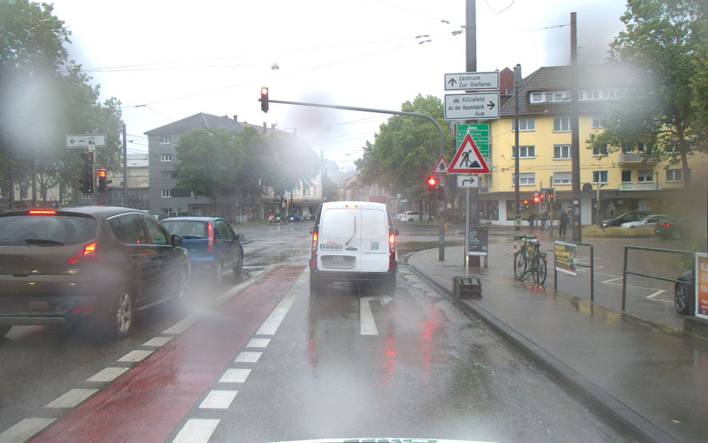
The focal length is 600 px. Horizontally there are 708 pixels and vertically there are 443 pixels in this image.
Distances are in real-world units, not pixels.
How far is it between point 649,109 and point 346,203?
35.6 m

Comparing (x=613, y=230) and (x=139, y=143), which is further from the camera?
(x=613, y=230)

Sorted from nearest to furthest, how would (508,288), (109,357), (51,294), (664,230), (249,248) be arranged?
(51,294) < (109,357) < (508,288) < (249,248) < (664,230)

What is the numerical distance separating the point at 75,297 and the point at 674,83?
3840 cm

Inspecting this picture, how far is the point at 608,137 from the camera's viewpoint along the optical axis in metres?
40.6

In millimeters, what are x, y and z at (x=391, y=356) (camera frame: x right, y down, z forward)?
(587, 2484, 11229)

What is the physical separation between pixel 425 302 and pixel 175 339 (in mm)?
5068

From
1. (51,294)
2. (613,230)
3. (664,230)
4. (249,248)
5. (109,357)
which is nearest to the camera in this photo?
(51,294)

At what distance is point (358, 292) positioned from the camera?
37.4ft

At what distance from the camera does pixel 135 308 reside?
7557 mm

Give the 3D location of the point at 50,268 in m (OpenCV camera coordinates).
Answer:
(-3.47, 0.54, 6.68)

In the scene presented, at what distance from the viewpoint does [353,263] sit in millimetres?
11328

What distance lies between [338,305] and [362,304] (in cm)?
44

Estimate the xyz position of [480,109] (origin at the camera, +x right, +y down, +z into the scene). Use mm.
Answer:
(3843, -3272, 18959)

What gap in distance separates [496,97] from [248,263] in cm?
1011

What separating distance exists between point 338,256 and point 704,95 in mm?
20335

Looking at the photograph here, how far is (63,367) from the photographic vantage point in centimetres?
653

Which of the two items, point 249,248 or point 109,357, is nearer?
point 109,357

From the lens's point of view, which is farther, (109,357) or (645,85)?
(645,85)

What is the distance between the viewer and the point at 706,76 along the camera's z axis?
22.9 metres

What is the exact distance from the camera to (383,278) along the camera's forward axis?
11.4 meters

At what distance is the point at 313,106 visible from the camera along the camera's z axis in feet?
73.4

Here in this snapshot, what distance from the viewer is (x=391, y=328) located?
1139 centimetres
